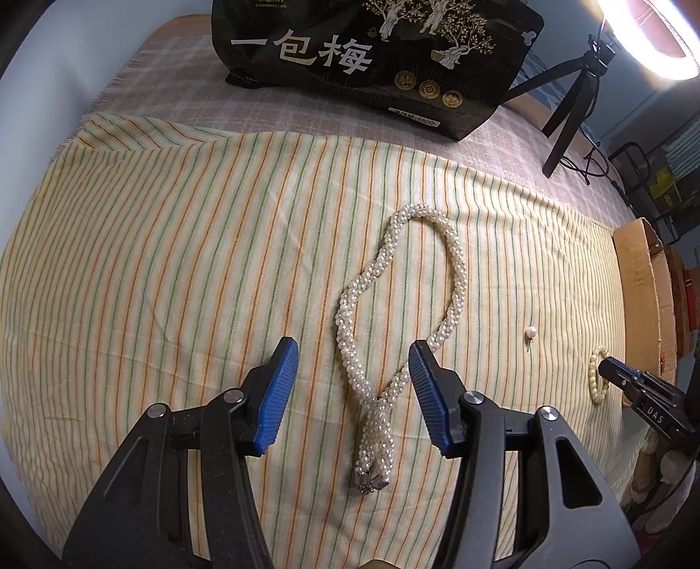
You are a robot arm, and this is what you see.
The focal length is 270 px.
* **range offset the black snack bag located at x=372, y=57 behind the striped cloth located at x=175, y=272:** 1 in
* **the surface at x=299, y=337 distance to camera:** 5 in
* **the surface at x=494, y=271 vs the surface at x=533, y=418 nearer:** the surface at x=533, y=418
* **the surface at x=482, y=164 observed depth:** 8 in
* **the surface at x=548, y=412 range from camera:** 2 in
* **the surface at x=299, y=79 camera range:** 7 in
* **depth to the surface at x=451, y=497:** 5 in
